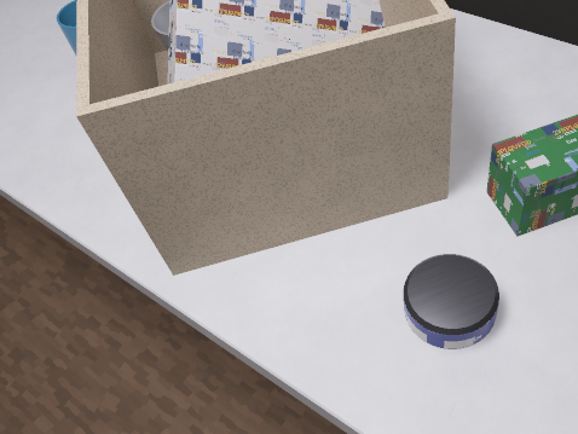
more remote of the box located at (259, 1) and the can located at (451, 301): the box
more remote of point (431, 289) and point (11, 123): point (11, 123)
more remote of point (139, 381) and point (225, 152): point (139, 381)
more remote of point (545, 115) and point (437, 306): point (545, 115)
